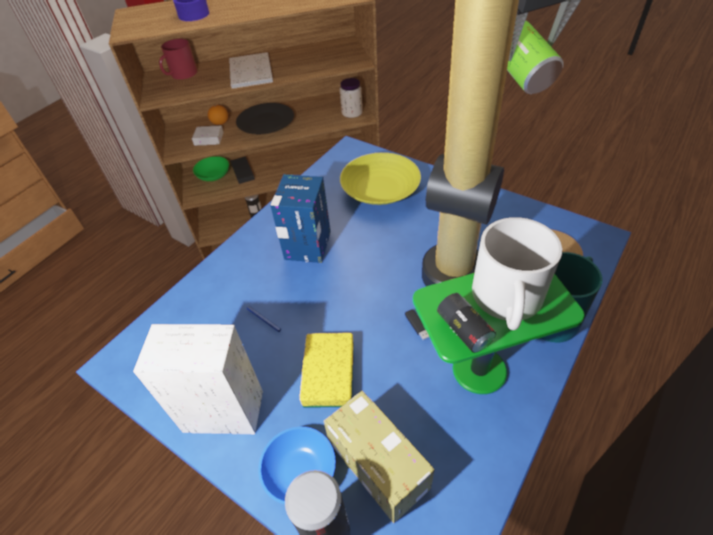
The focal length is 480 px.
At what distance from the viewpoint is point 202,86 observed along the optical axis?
5.107 feet

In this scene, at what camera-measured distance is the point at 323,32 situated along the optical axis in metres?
1.704

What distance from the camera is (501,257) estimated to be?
582mm

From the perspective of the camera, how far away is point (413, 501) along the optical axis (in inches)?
21.90

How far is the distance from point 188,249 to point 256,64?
0.957 meters

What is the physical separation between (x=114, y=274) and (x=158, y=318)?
156.8cm

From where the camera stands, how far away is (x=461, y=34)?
0.476 metres

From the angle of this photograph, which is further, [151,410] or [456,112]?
[151,410]

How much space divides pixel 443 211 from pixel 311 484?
0.379 m

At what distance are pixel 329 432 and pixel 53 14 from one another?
69.22 inches

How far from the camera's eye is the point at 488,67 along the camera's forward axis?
488 mm

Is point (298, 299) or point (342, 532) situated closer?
point (342, 532)

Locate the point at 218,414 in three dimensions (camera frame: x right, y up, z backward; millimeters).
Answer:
(-169, -180, -593)

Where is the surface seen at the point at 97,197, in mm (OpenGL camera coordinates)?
(-1347, 364, -2515)

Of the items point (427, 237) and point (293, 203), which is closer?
point (293, 203)

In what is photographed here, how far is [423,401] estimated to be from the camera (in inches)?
25.65

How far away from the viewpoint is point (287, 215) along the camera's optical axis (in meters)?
0.756
